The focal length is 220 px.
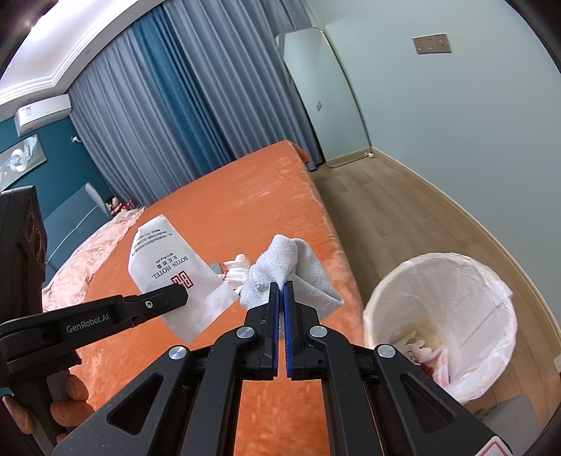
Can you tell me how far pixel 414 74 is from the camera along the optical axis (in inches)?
29.94

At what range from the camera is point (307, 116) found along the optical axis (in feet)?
6.002

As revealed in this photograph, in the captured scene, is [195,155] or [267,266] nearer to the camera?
[267,266]

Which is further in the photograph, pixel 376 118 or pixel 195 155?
pixel 195 155

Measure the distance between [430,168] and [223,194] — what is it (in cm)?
123.3

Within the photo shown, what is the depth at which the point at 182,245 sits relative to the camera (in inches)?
6.80

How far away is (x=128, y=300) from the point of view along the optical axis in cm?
9.4

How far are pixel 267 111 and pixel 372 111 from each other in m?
0.939

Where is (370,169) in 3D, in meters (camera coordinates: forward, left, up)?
(1.710, -0.772, 0.568)

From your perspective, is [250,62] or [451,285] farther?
[250,62]

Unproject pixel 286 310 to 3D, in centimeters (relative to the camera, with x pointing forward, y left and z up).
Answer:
(9.4, -0.3, -3.4)

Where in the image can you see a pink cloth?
[91, 253]

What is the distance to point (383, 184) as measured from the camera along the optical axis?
146.2 cm

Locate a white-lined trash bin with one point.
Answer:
(491, 301)

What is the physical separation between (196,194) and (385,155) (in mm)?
1565

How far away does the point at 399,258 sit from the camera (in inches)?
36.76

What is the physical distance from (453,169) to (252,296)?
1.238 metres

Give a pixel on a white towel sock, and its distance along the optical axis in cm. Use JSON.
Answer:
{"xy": [288, 266], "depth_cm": 12.1}

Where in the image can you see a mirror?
[325,98]

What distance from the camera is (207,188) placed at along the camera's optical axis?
1.263 m

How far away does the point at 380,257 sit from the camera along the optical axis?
0.987m
